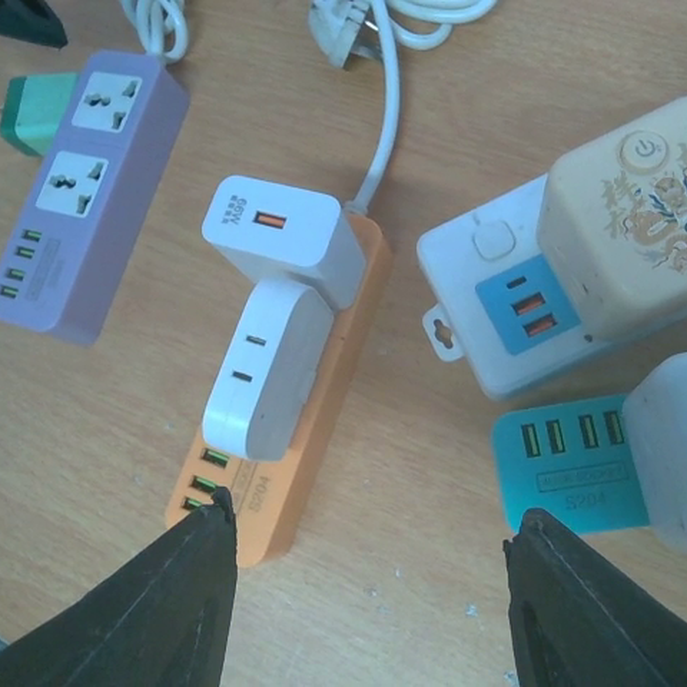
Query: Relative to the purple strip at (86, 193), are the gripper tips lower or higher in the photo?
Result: lower
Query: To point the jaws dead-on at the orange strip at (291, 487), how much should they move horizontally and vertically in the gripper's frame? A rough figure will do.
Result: left by 3 cm, down by 8 cm
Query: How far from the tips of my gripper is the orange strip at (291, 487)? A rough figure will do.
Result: roughly 14 cm
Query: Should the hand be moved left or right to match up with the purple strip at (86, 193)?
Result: left
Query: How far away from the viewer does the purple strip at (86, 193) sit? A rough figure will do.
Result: roughly 29 cm
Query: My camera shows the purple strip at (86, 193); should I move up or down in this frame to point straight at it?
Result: up
